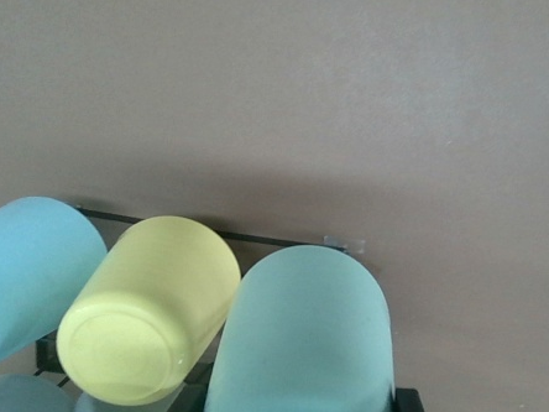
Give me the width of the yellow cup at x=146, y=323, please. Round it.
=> The real width of the yellow cup at x=146, y=323 is roughly 6 cm.
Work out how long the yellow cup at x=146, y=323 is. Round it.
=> Physically, the yellow cup at x=146, y=323 is about 10 cm in length.
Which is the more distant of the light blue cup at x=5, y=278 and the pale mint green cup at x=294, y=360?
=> Out of the light blue cup at x=5, y=278 and the pale mint green cup at x=294, y=360, the one further from the camera is the light blue cup.
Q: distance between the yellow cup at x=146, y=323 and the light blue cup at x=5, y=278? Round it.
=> The actual distance between the yellow cup at x=146, y=323 and the light blue cup at x=5, y=278 is close to 7 cm.
